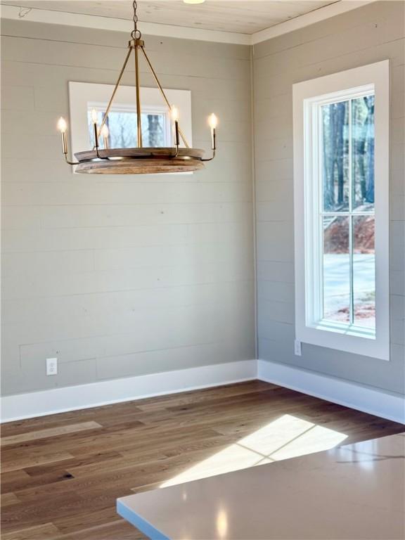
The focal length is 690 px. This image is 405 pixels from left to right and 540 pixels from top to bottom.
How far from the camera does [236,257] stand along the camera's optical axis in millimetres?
5434

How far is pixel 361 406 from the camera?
14.9 ft

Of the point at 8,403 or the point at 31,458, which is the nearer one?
the point at 31,458

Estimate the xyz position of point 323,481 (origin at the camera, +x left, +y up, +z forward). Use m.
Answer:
(-0.22, -0.39, 1.27)

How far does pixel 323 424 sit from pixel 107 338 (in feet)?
5.34

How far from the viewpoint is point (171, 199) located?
512cm

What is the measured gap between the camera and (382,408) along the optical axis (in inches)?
172

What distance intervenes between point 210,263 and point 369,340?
1453mm

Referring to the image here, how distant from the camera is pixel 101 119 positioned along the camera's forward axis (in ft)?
15.8

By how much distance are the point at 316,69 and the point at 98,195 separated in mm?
1743

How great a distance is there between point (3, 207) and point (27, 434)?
1456mm

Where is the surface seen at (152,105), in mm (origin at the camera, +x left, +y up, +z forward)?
(361, 1178, 4945)

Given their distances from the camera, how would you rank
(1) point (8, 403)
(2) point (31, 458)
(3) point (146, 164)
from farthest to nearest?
(1) point (8, 403)
(2) point (31, 458)
(3) point (146, 164)

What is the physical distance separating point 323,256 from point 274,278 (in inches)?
21.3

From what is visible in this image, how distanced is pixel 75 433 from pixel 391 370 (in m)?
2.00

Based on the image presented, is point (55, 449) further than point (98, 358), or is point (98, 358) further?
point (98, 358)

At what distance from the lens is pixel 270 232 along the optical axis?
532cm

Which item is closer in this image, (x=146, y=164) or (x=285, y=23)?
(x=146, y=164)

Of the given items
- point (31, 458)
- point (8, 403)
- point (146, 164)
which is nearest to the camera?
point (146, 164)

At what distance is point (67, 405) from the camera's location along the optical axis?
478 centimetres

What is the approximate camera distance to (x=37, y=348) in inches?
183

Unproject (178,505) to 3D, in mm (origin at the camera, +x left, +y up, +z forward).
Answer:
(40, -397, 1165)

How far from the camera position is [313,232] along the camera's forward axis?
16.2ft
